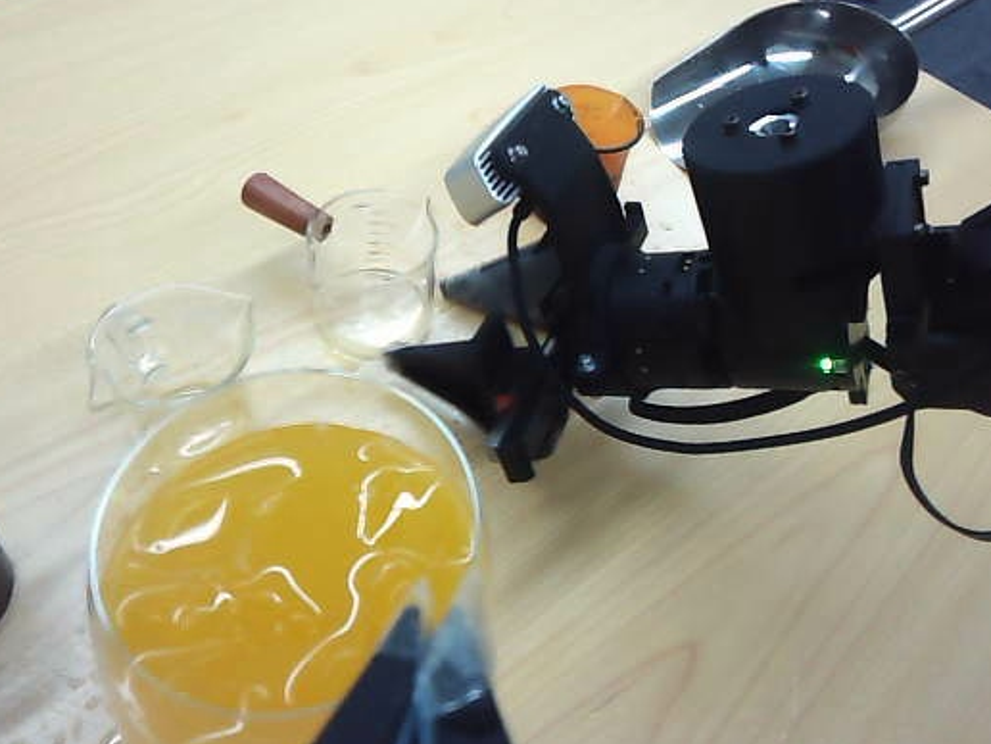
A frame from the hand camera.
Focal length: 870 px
Input: Once the photo is flipped left to right, which side of the frame holds the stubby reddish-brown cylindrical tab handle, left or right?
Output: Right.
Input: Suppose a sheet of paper hides the photo's left half. Would most of the stubby reddish-brown cylindrical tab handle be hidden?
Output: Yes.
